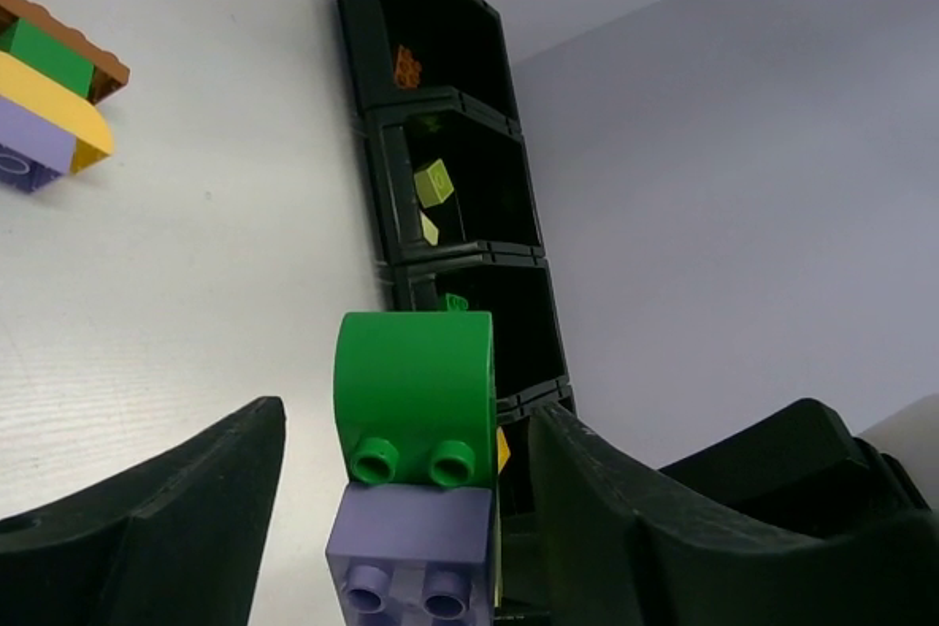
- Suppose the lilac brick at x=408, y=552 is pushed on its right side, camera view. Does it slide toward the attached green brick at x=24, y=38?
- Yes
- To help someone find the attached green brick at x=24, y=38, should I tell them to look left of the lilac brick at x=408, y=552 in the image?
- Yes
